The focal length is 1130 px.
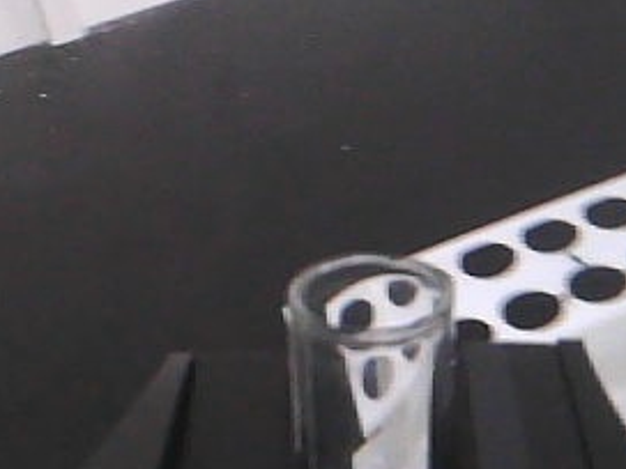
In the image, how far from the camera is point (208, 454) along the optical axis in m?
0.100

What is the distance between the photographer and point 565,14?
774mm

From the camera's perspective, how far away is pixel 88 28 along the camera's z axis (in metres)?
0.868

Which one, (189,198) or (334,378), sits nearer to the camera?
(334,378)

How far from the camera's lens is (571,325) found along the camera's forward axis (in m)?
0.398

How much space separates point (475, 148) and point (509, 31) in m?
0.145

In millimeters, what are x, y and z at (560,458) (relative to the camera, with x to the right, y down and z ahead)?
(20, 18, 94)

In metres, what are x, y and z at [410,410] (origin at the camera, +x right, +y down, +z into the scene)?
(0.008, 0.015, 0.096)

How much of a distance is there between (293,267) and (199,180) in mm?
109

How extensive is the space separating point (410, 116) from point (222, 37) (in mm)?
190

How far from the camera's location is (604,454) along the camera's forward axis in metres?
0.093

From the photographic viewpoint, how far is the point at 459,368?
4.25 inches

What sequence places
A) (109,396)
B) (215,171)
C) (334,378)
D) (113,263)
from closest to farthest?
(334,378)
(109,396)
(113,263)
(215,171)

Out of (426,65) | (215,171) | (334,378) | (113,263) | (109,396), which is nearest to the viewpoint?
(334,378)

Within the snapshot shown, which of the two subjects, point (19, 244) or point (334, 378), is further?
point (19, 244)

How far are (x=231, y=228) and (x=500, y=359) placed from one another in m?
0.532

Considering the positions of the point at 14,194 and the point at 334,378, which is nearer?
the point at 334,378

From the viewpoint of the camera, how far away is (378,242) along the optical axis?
60.2 cm

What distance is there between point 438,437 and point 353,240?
0.512 meters

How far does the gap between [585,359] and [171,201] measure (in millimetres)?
572

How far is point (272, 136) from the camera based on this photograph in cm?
70.8

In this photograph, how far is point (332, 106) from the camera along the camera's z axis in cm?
72.5

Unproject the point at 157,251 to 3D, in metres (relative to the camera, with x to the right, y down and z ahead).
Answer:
(-0.085, 0.009, 0.632)
